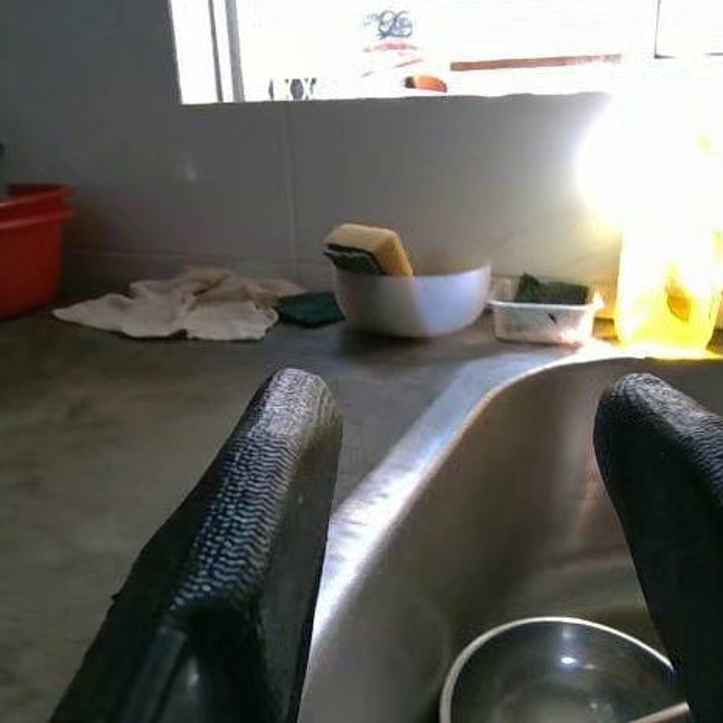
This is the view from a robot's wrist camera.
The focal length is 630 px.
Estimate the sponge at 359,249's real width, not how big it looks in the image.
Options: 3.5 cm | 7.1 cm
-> 3.5 cm
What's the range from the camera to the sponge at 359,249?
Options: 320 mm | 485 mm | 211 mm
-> 485 mm
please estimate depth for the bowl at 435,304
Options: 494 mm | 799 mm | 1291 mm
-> 494 mm
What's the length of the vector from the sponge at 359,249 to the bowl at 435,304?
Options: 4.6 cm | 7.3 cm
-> 7.3 cm
